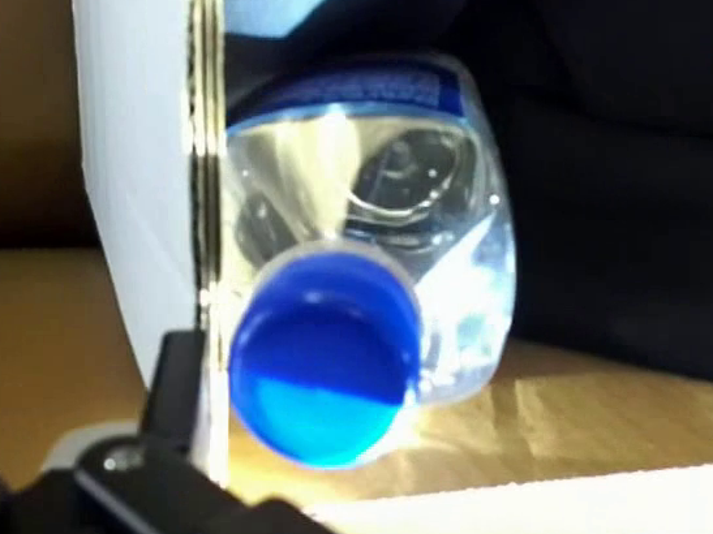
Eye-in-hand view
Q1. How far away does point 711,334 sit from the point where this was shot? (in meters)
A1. 0.253 m

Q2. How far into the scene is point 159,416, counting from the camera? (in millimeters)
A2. 127 mm

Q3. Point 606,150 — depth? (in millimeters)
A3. 273 mm

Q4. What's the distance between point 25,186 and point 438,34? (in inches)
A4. 7.9 in

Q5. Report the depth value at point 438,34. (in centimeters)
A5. 28.9 cm

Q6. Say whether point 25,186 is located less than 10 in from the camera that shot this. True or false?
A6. false

